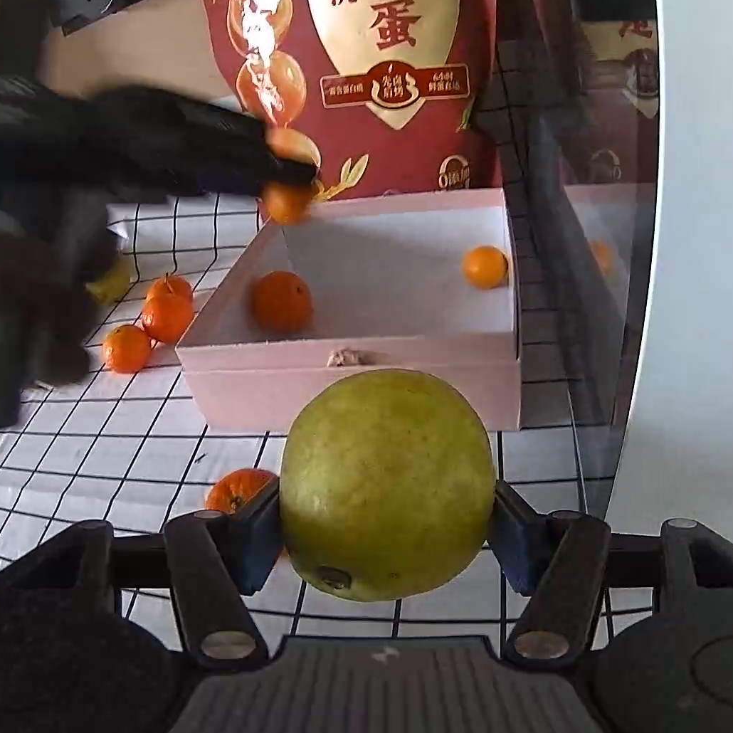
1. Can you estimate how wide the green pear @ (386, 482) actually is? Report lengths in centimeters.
That'd be about 4.7 cm.
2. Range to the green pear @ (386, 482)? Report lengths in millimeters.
Close to 102 mm.
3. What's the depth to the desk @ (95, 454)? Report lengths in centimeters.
About 33.4 cm from the camera.
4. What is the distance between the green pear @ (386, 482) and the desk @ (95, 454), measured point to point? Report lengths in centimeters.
My estimate is 31.5 cm.
